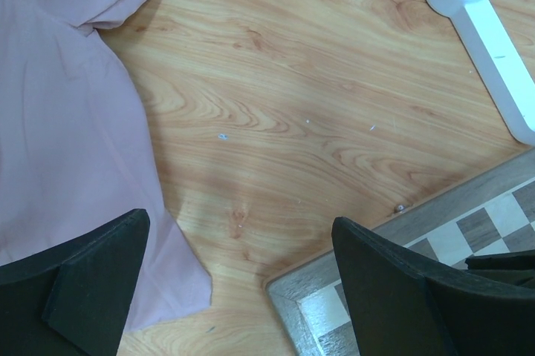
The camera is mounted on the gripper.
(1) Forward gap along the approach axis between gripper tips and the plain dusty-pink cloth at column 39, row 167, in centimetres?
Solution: 6.6 cm.
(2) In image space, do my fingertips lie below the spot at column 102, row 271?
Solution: No.
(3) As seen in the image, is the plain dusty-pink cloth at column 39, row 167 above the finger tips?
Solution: Yes.
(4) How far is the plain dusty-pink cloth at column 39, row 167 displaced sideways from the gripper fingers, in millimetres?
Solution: Left: 141 mm.
